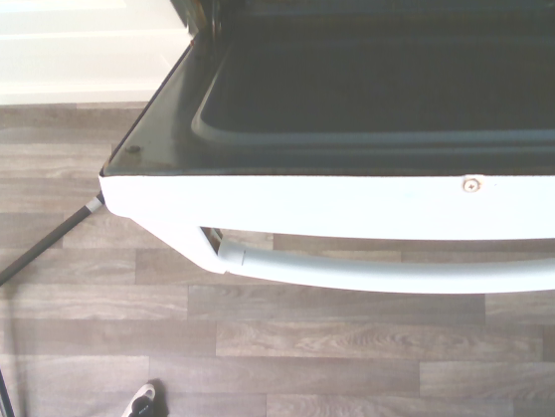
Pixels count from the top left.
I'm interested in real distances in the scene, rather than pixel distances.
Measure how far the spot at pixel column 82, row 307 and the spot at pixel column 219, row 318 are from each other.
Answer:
about 0.261m
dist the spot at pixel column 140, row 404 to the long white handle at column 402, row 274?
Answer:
about 0.800m
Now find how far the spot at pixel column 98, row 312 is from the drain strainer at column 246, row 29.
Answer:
I can't find the drain strainer in this picture.
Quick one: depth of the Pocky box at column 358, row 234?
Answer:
I don't see the Pocky box anywhere in the frame.
